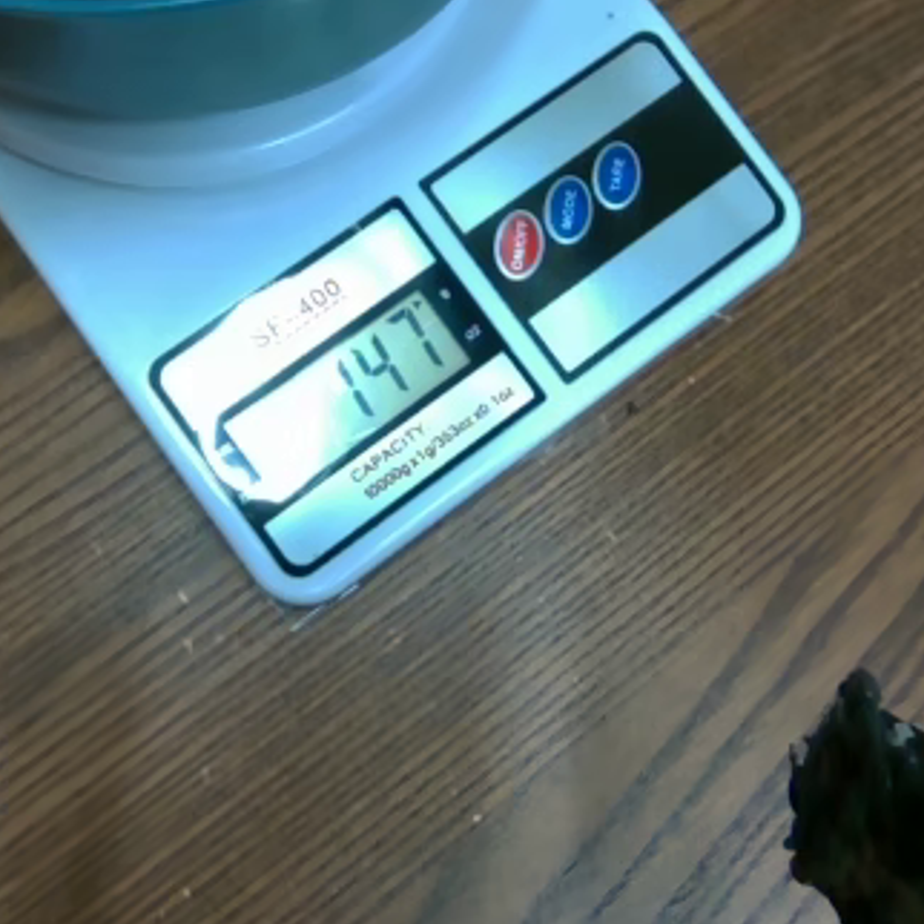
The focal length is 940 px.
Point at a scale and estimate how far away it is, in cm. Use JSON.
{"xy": [365, 268], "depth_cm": 20.6}
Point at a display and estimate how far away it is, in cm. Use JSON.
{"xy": [365, 374], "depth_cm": 20.3}
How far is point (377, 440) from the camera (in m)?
0.201
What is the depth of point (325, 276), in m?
0.205
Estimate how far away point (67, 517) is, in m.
0.212
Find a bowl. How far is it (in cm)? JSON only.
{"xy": [193, 53], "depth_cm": 14.4}
